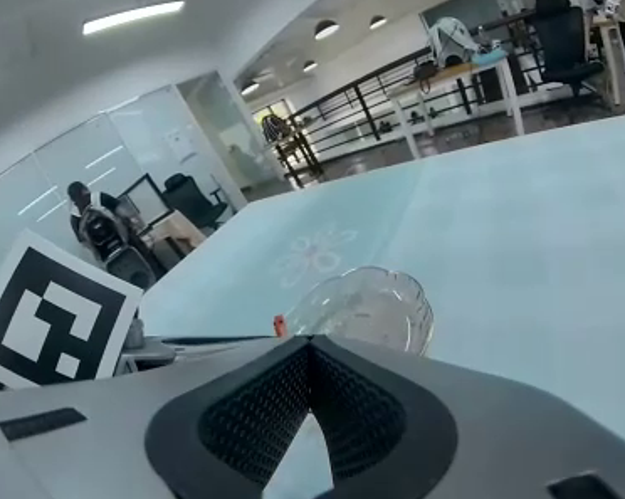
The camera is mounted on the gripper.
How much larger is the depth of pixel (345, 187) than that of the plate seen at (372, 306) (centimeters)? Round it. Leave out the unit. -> 34
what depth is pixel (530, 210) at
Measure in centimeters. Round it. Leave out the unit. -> 24
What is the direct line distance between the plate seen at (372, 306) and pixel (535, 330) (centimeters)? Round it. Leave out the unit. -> 15
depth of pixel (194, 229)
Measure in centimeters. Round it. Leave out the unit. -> 260
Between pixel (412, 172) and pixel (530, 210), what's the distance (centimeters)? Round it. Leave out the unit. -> 27
